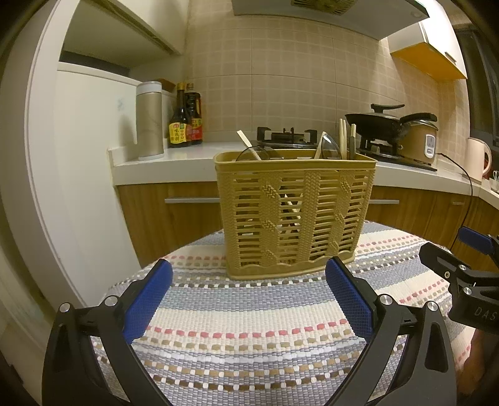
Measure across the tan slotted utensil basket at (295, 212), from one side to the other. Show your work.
Real size ~ 15.9 cm
Edge pixels: (294, 149), (299, 274)
Size in the image = sqrt((299 - 294)**2 + (274 - 149)**2) = 125 px
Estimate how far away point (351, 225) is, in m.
0.213
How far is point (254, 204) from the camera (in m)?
0.186
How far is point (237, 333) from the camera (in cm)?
15.7
